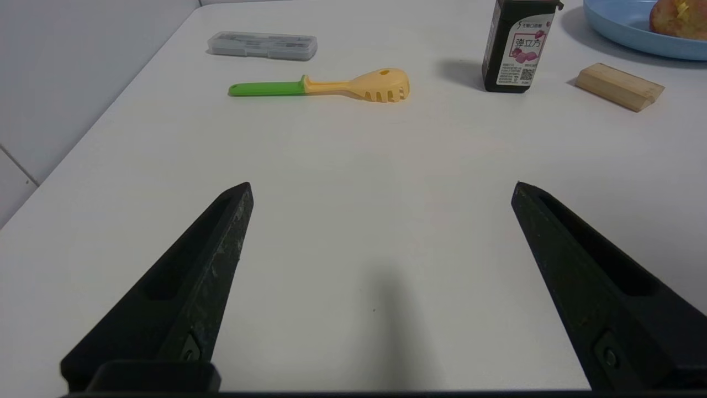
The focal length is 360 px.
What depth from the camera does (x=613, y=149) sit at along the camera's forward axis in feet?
0.875

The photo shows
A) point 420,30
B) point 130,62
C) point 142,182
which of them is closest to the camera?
point 142,182

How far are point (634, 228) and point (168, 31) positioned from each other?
533 millimetres

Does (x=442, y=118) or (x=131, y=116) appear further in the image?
(x=131, y=116)

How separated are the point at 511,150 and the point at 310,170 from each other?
153mm

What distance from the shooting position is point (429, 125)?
0.297m

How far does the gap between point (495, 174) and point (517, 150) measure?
3.5 centimetres

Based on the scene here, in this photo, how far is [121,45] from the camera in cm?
36.6

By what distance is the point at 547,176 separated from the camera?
0.248 metres

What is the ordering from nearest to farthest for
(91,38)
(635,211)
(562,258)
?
1. (562,258)
2. (635,211)
3. (91,38)

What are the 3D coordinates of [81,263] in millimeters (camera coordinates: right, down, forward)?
(-163, 38, 212)

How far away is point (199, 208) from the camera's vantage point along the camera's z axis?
0.789ft

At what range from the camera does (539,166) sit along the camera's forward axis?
25.6cm

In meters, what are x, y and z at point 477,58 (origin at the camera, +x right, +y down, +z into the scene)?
(0.134, -0.154, 0.381)

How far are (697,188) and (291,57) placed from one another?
0.367m

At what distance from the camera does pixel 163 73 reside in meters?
0.388

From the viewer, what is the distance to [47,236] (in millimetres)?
228

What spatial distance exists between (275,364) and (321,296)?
0.040m

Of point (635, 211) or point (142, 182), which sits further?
point (142, 182)

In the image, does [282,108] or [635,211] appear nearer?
[635,211]

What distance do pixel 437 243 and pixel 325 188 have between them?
0.282 ft

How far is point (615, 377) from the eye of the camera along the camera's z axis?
7.5 cm

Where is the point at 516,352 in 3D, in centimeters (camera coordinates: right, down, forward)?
(7.6, 7.1, 16.6)
